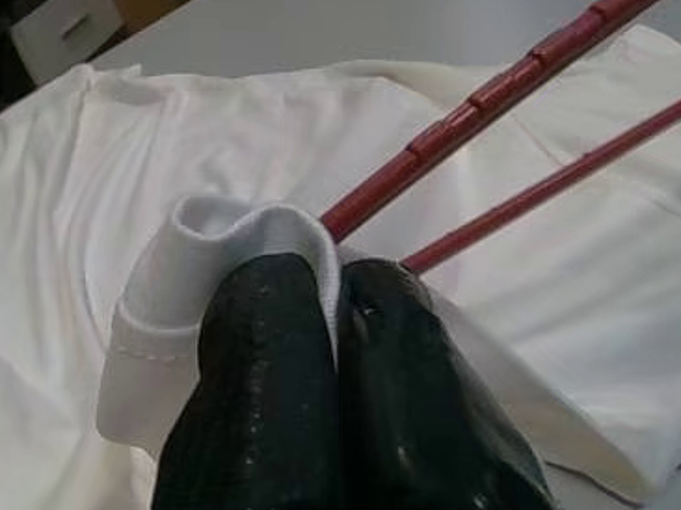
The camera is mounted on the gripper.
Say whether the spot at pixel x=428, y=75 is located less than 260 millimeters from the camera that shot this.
No.
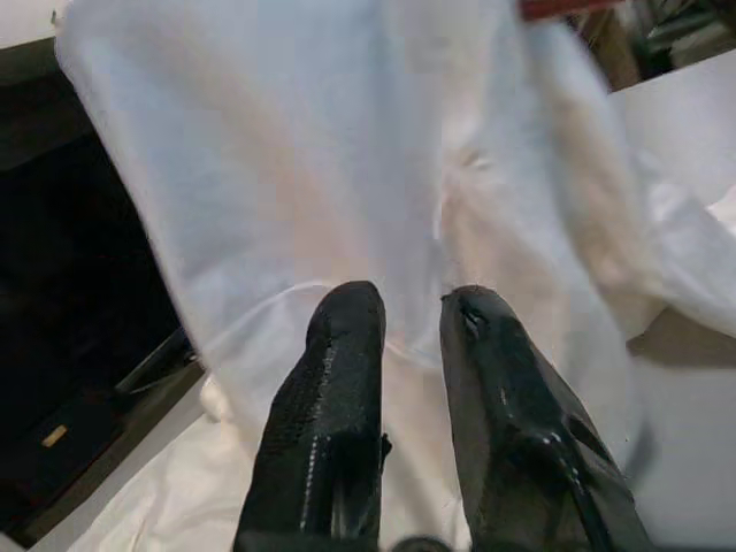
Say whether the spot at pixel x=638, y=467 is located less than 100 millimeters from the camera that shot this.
No.
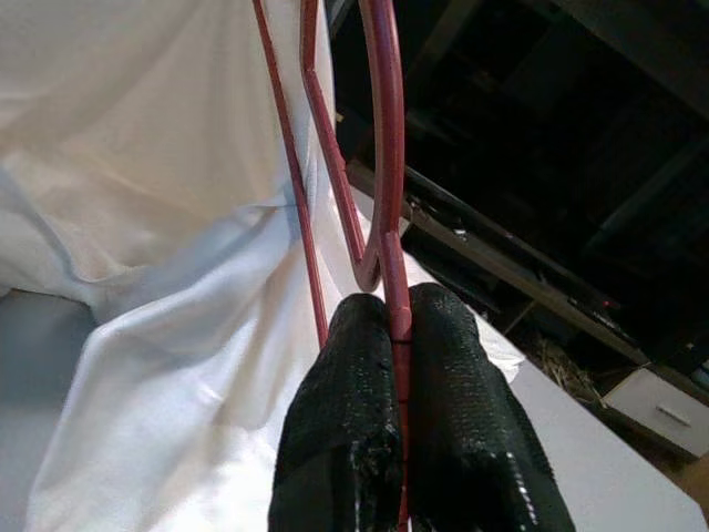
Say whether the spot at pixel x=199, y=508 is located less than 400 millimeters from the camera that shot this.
Yes.
